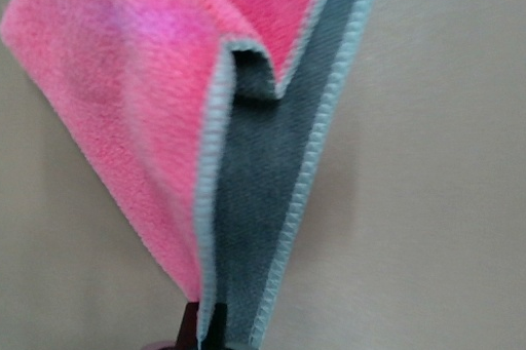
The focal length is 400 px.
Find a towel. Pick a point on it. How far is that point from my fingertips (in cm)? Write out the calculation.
Where the fingertips would meet: pixel (208, 327), depth ≈ 16.4 cm
Towel: pixel (189, 57), depth ≈ 12.0 cm
Ahead = object depth - fingertip depth = 12.0 - 16.4 = -4.4 cm
Right of the fingertips ≈ -0.3 cm
Down from the fingertips ≈ -9.8 cm
Total distance = sqrt(ahead^2 + right^2 + down^2) = sqrt((-4.4)^2 + (-0.3)^2 + (-9.8)^2) = 10.7 cm
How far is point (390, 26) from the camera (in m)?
0.149
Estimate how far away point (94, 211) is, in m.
0.172
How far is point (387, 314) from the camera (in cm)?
16.3
